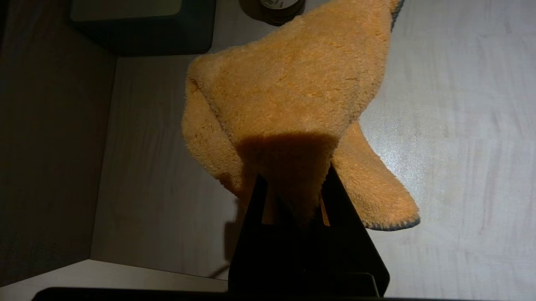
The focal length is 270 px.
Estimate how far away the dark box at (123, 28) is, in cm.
34.9
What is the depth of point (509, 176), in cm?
31.6
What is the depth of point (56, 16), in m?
0.327
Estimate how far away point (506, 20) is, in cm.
33.6
